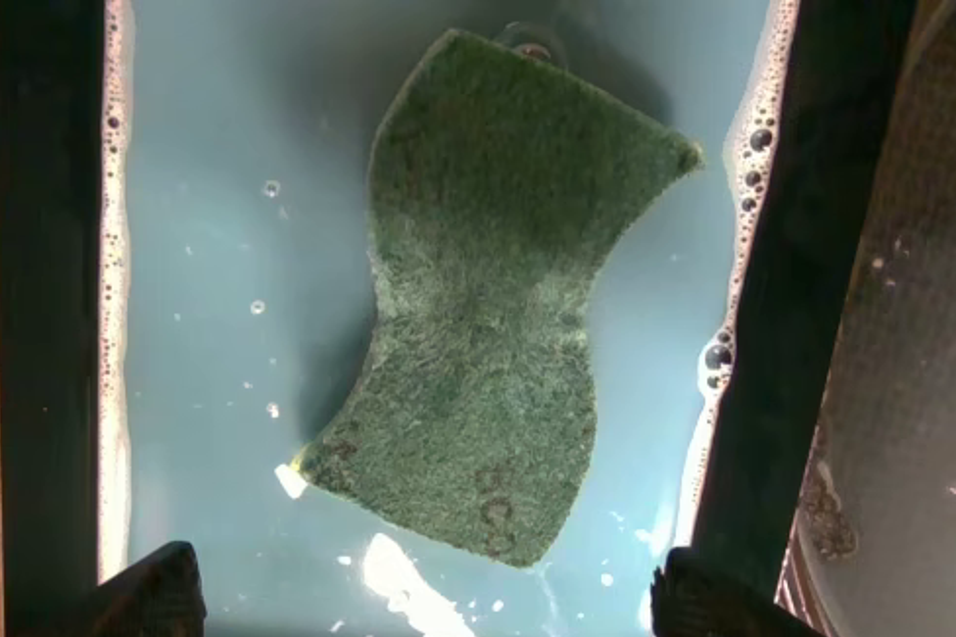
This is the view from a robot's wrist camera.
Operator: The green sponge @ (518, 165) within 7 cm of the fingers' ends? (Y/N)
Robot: N.
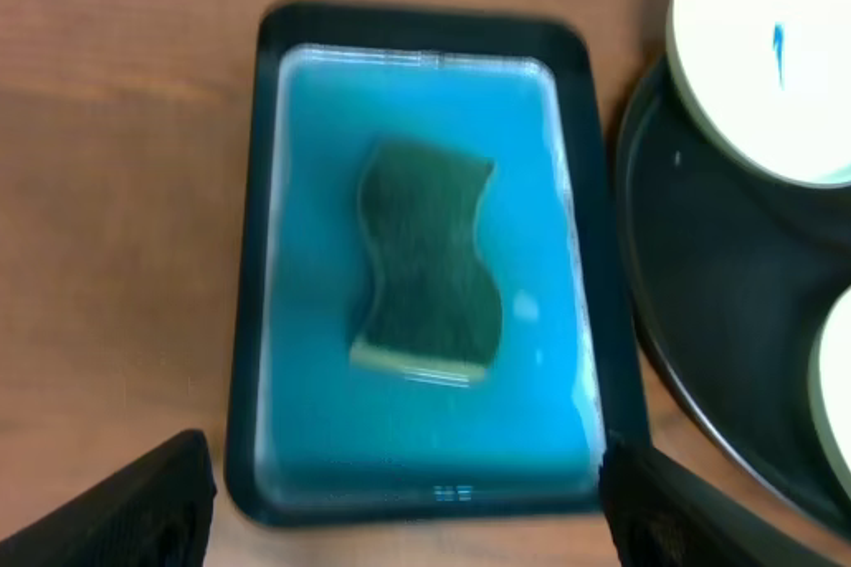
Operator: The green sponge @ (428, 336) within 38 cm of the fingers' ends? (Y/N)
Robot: Y.
